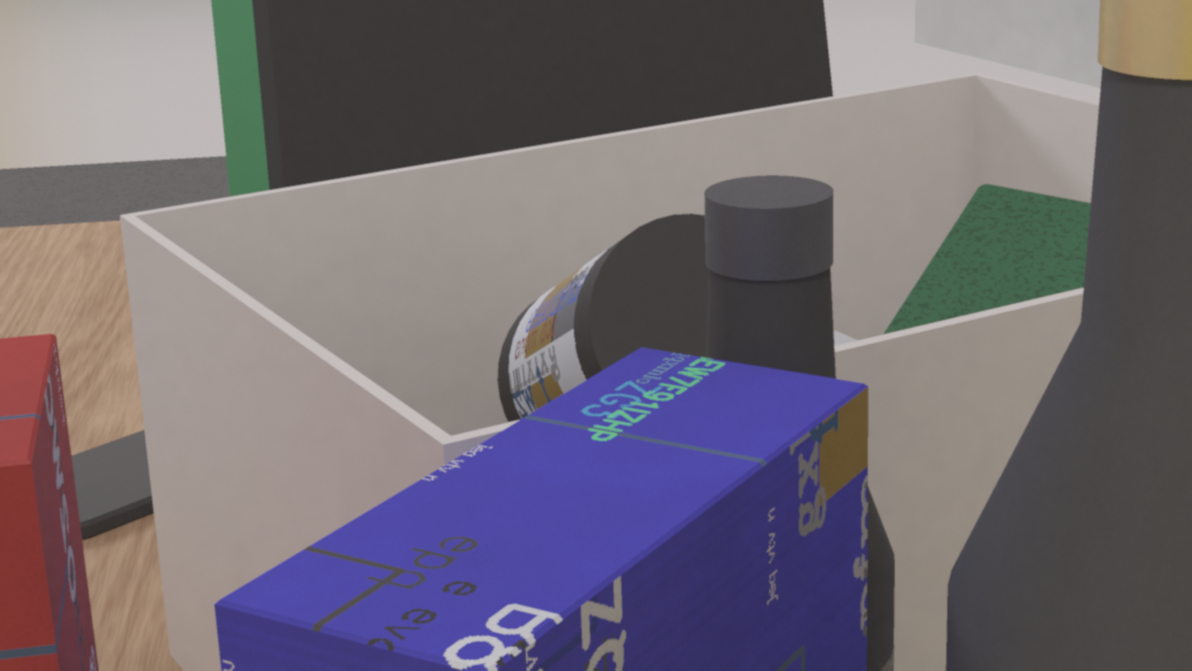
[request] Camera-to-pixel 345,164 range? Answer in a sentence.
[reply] Pixel 345,164 sits about 1248 mm away.
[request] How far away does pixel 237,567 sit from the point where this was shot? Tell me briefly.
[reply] About 672 mm from the camera.
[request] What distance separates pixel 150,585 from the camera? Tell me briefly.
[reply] Depth: 828 mm.
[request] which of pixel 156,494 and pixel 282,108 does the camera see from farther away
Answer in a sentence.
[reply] That's pixel 282,108.
